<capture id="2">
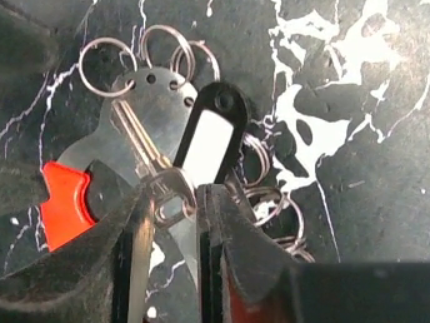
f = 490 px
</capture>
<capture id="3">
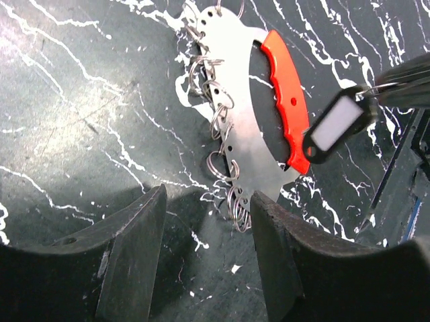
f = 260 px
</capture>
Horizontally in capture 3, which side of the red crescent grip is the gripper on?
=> left
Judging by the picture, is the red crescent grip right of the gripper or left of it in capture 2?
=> left
